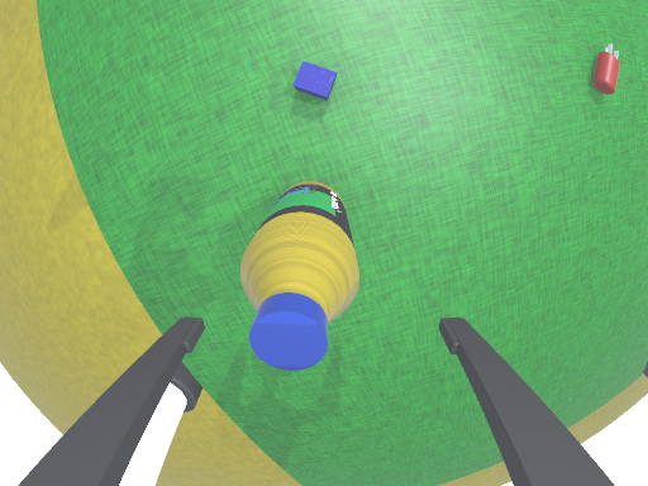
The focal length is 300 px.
(1) Is the gripper more to the left than the plug seen at (605, 71) is? Reply YES or NO.
Solution: YES
(2) Is the gripper more to the left than the spot at (275, 356) is? Reply YES or NO.
Solution: NO
(3) Is the gripper more to the left than the spot at (356, 242) is? Reply YES or NO.
Solution: YES
(4) Is the gripper more to the left than the spot at (75, 136) is? Reply YES or NO.
Solution: NO
